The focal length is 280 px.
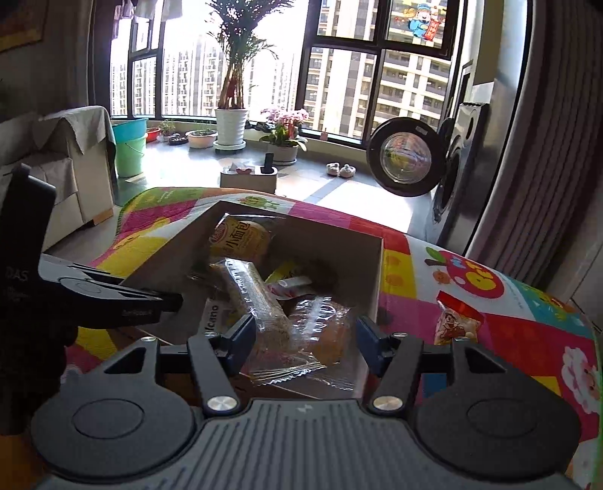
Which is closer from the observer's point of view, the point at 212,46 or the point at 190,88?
the point at 212,46

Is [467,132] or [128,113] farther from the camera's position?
[128,113]

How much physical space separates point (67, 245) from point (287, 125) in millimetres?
1923

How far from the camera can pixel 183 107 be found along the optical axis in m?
2.961

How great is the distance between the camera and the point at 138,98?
3061 millimetres

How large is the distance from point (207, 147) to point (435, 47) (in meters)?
2.346

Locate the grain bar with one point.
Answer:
[260,302]

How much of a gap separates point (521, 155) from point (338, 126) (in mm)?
2206

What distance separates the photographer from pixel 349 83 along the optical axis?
223.0 centimetres

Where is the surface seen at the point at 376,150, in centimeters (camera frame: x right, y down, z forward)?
(44.5, -65.8, 166.6)

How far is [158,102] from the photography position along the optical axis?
2.993m

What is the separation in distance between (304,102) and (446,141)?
1.445 metres

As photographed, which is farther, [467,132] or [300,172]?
[300,172]

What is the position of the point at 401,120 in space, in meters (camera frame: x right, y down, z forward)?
(0.578, -0.812, 1.498)

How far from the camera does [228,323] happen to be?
232 mm

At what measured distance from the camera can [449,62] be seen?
1793 mm

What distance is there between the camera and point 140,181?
1.866m

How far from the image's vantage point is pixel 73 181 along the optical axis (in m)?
1.009

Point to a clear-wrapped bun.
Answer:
(328, 332)
